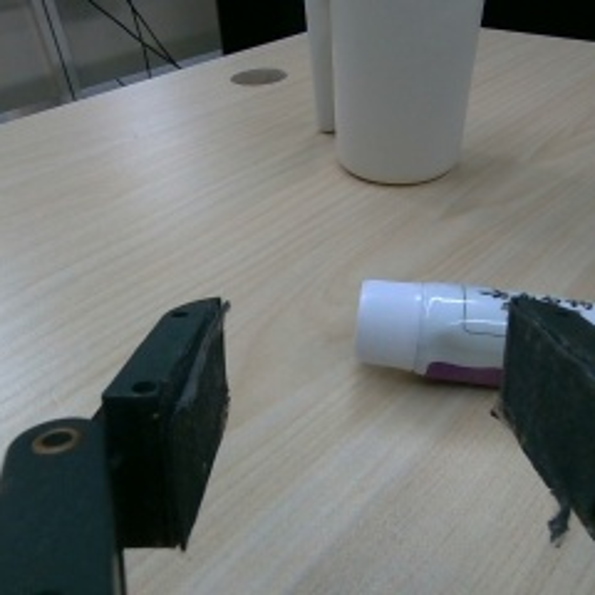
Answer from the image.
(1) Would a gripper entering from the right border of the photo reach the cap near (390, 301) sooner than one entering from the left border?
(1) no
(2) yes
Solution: 2
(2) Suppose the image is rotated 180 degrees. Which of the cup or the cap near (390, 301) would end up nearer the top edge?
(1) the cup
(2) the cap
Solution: 2
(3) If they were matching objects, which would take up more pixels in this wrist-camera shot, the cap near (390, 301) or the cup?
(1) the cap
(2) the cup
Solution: 1
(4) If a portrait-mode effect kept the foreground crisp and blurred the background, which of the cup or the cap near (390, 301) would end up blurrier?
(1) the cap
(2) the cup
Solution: 2
